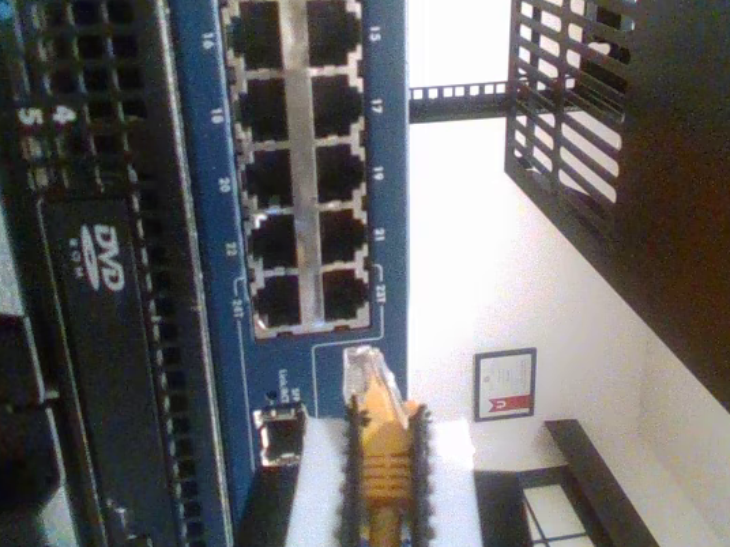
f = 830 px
(1) How far from the blue network switch at (x=297, y=138) is point (x=286, y=280)? Tell me briefly.
Solution: approx 1.3in
(2) Does the camera see point (x=286, y=280) from a shorter distance than point (x=550, y=456)?
Solution: Yes.
(3) How far away from the viewer does point (x=176, y=86) sit? Tell me briefly.
Solution: 5.8in.
(4) Which is the far one, point (x=706, y=317) or the blue network switch at (x=297, y=138)? Tell me briefly.
Solution: Farther: point (x=706, y=317)
(5) Camera-to-point (x=72, y=57) range? Tell me briefly.
Solution: Approximately 5.5in.
